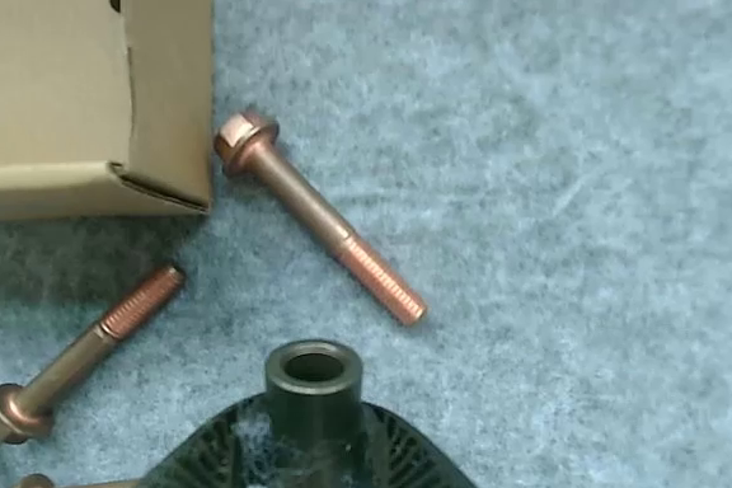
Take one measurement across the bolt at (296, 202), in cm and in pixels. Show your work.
Real size ≈ 6.5 cm
Edges: (228, 121), (380, 303)
Apparent size = √((380 − 228)² + (303 − 121)²) = 237 px
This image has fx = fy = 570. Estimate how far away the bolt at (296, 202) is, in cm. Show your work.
Distance = focal length × real size / apparent size = 570 × 6.5 / 237 = 15.6 cm
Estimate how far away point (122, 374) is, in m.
0.180
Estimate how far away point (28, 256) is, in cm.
18.4
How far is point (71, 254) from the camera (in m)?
0.181
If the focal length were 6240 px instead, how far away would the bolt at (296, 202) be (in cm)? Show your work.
Distance = focal length × real size / apparent size = 6240 × 6.5 / 237 = 171.1 cm
